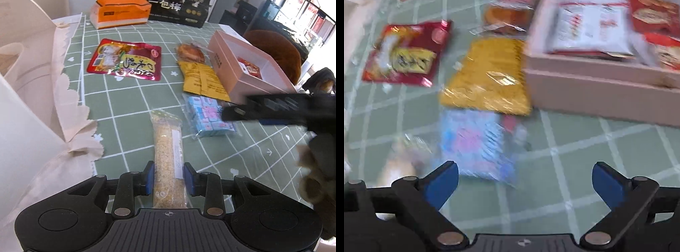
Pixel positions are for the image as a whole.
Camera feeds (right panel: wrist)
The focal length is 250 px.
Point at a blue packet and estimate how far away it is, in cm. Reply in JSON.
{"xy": [477, 144], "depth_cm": 20.4}
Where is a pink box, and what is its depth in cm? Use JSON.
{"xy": [638, 94], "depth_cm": 17.9}
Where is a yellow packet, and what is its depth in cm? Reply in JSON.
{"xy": [486, 77], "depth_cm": 22.9}
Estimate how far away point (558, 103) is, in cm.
21.7
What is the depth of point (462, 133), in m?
0.21
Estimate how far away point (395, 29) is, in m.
0.32
